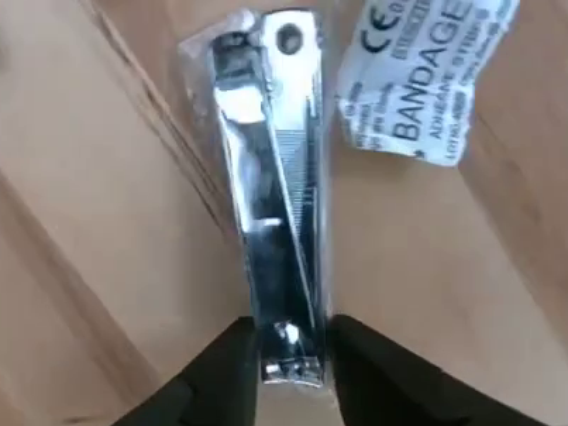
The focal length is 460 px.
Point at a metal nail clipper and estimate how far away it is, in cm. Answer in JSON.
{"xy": [264, 58], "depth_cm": 7.6}
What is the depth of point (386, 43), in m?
0.075
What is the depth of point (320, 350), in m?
0.094
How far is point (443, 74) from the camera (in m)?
0.077
